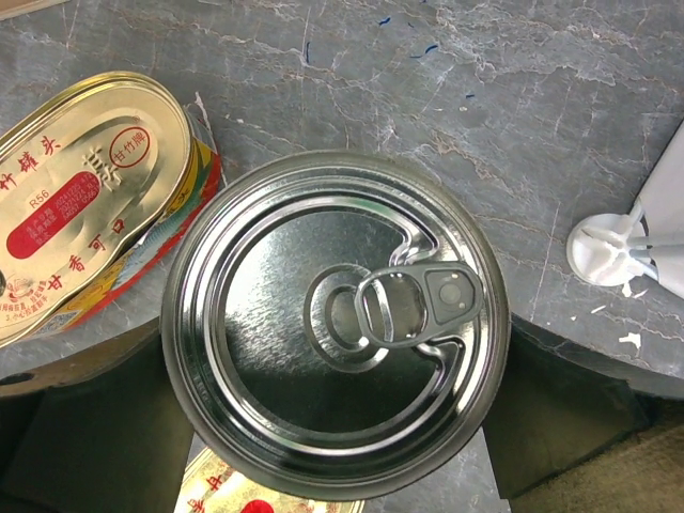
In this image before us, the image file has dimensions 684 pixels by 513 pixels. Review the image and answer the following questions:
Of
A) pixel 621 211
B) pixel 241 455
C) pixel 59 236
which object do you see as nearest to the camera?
pixel 241 455

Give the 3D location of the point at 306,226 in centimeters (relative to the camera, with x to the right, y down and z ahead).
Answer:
(-0.9, -0.8, 10.6)

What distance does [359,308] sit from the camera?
10.3 cm

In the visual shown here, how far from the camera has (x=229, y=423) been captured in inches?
3.92

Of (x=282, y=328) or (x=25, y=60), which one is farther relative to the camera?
(x=25, y=60)

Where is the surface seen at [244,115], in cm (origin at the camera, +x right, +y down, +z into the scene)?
(-5.1, -7.4, 21.6)

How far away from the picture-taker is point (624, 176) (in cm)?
20.9

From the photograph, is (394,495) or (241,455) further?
(394,495)

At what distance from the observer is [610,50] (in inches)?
8.30

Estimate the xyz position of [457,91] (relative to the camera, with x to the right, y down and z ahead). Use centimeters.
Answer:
(6.0, -8.5, 21.3)

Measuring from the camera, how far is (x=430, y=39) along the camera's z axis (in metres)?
0.21

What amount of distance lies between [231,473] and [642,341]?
0.21 m

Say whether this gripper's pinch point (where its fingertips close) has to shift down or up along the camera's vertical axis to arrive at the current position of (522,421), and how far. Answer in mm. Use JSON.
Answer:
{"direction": "down", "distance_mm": 22}

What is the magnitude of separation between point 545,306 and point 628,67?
0.13m

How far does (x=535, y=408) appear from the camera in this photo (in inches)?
3.64

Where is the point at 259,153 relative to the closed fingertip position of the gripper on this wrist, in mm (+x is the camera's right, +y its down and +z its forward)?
(-41, -71, 66)

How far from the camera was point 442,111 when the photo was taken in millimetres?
213

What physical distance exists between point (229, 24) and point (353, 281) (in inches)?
7.17

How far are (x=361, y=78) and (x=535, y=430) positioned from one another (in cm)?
18.2

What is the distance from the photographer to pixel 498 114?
0.696ft

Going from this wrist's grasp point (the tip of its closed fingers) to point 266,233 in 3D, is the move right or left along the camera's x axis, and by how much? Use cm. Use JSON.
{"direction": "left", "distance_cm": 1.7}

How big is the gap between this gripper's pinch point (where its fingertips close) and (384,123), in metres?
0.11

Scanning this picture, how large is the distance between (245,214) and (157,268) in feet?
0.44

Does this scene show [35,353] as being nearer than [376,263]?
No

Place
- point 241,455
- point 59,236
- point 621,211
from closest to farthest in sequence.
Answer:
point 241,455
point 59,236
point 621,211

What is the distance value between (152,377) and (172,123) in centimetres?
11.6

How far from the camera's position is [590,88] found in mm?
211
